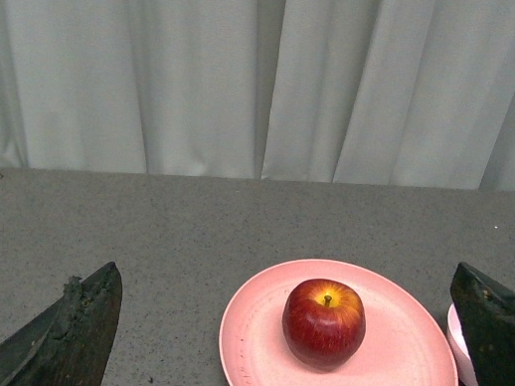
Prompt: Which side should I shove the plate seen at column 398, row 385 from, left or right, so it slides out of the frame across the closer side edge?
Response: left

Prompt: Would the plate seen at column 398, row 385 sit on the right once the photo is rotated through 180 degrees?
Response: no

